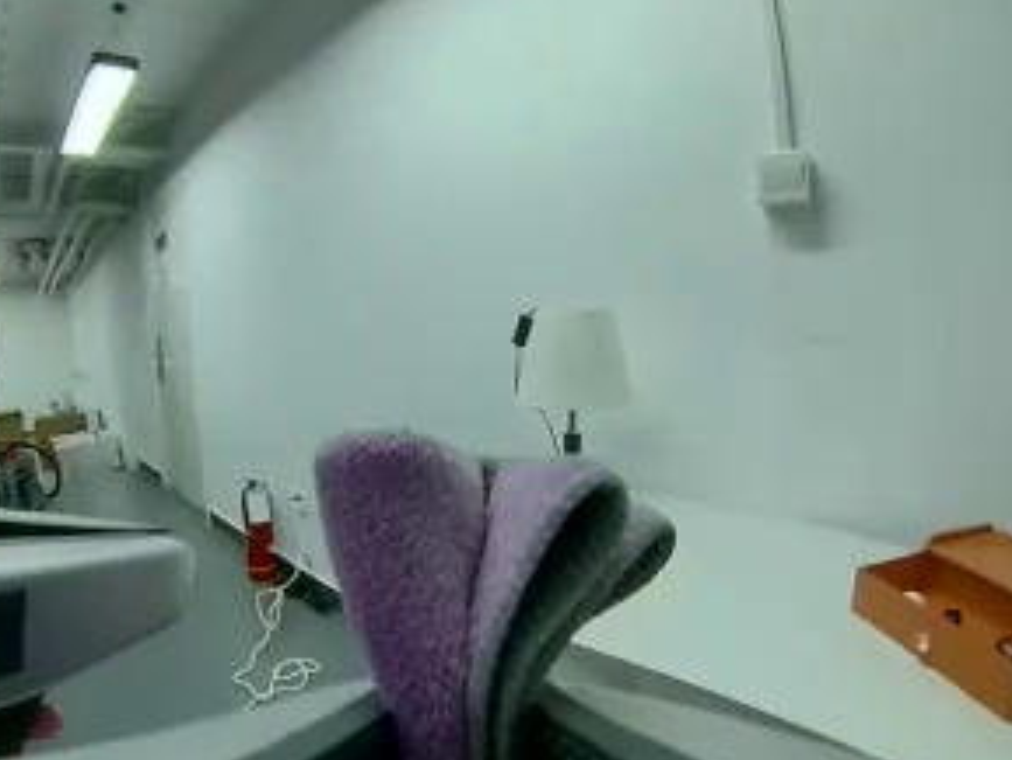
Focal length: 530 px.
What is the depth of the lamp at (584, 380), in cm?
93.7
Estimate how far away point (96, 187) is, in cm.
352.9
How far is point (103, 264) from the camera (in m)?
4.496
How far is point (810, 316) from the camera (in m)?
0.794
